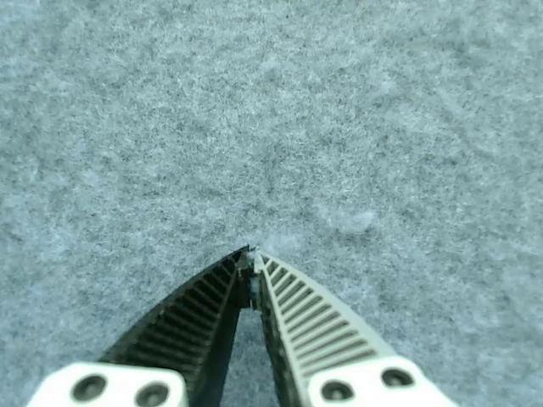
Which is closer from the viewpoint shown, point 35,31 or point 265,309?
point 265,309

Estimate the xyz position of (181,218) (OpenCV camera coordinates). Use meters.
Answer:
(-0.044, 0.008, 0.186)

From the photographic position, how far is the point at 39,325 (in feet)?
0.599

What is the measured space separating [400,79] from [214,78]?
0.094 m

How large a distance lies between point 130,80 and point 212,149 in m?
0.055

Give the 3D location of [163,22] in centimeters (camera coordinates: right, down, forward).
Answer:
(-5.6, -9.2, 19.7)

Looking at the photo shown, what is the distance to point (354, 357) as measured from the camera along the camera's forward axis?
0.086 metres

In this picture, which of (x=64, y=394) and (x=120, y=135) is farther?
(x=120, y=135)

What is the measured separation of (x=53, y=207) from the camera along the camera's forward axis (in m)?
0.187

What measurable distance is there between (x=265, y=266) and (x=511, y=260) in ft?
0.420

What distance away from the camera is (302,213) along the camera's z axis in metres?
0.186

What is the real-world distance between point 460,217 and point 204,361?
14.6 centimetres

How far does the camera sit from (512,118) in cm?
19.1

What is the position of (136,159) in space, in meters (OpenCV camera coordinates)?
(-0.067, -0.021, 0.189)

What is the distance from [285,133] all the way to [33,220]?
13.0 centimetres

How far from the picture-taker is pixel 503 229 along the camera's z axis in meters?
0.184

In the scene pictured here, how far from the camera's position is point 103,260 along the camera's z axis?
185 mm

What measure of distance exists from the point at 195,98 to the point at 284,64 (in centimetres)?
4.8

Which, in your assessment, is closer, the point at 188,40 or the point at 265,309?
the point at 265,309

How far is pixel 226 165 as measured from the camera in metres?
0.189

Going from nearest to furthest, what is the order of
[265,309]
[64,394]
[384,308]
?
1. [64,394]
2. [265,309]
3. [384,308]

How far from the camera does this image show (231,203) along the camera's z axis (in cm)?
18.7

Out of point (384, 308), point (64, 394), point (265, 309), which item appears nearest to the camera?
point (64, 394)
